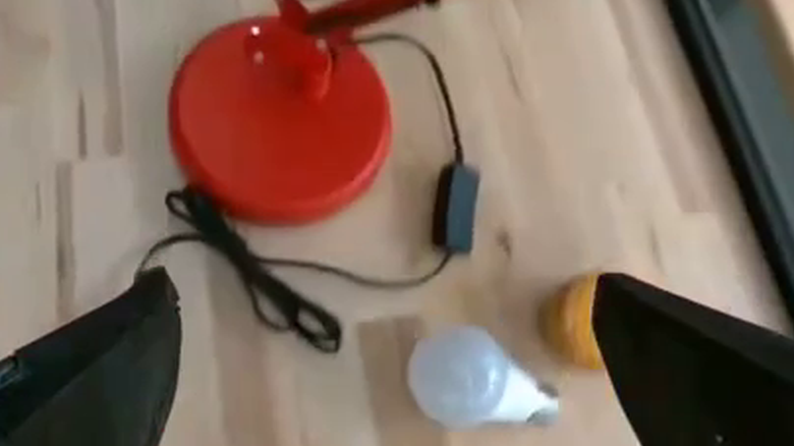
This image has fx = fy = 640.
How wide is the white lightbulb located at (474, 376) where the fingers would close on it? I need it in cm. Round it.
roughly 7 cm
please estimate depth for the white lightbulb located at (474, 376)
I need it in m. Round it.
0.36 m.
